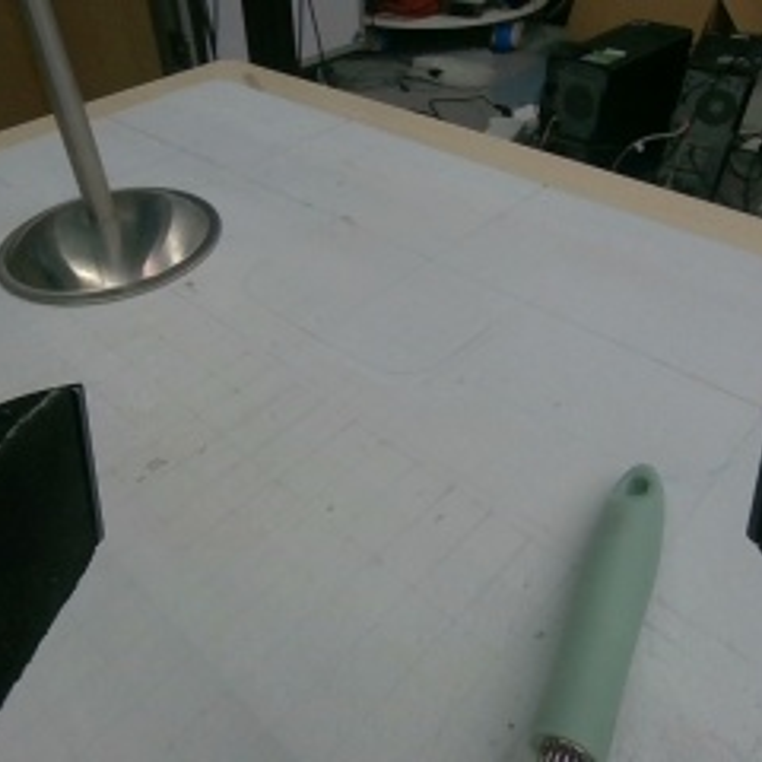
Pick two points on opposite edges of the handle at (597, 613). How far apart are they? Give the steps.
Real span: about 2.3 cm
Edges: (567, 606), (640, 625)
Apparent span = sqrt((640 - 567)^2 + (625 - 606)^2) = 75 px
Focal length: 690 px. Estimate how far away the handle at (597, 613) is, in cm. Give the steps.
Depth = focal length * real span / apparent span = 690 * 2.3 / 75 = 21.2 cm
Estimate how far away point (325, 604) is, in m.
0.249
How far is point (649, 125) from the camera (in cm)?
177.3
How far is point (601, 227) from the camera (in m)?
0.441
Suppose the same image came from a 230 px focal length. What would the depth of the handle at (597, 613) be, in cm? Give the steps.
Depth = focal length * real span / apparent span = 230 * 2.3 / 75 = 7.1 cm
